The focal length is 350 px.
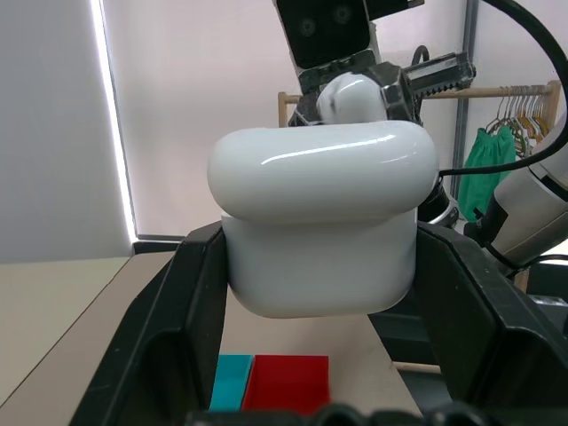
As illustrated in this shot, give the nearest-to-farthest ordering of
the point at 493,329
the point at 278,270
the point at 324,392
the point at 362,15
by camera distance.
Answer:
the point at 493,329, the point at 278,270, the point at 362,15, the point at 324,392

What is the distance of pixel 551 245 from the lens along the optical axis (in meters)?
0.303

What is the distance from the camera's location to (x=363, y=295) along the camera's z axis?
0.299 feet

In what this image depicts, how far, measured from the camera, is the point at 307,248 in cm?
8.9

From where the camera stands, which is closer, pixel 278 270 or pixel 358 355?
pixel 278 270

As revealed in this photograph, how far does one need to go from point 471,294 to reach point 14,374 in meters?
0.497

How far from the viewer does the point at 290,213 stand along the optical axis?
7.7 cm

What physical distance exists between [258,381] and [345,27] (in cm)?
30.5

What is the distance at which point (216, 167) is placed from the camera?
7.7cm

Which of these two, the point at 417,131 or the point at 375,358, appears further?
the point at 375,358

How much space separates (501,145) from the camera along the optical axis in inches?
32.80

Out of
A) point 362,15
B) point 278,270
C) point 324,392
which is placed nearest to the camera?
point 278,270

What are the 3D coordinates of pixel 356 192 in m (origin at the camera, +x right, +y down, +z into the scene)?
(0.015, -0.005, 0.074)

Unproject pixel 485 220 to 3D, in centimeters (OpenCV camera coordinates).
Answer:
(19.5, 0.7, 33.6)

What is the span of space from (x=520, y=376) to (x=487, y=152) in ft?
3.055

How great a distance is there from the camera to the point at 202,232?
0.092m

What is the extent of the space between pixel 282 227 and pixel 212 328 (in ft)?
0.094

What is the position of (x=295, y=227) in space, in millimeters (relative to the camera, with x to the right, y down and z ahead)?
(3, 3, 87)

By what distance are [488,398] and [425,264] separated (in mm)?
32

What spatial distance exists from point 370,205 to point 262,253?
0.098ft

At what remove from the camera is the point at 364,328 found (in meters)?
0.411

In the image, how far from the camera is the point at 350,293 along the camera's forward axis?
9.2 centimetres

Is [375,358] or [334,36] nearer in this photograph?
[334,36]
